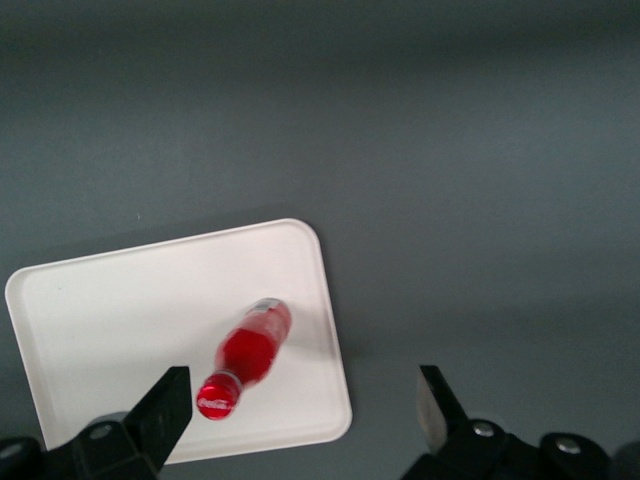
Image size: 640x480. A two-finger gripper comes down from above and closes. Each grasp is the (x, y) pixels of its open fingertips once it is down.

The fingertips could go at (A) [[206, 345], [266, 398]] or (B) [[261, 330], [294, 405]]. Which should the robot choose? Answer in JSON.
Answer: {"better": "A", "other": "misses"}

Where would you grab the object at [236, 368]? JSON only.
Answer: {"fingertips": [[183, 359], [277, 393]]}

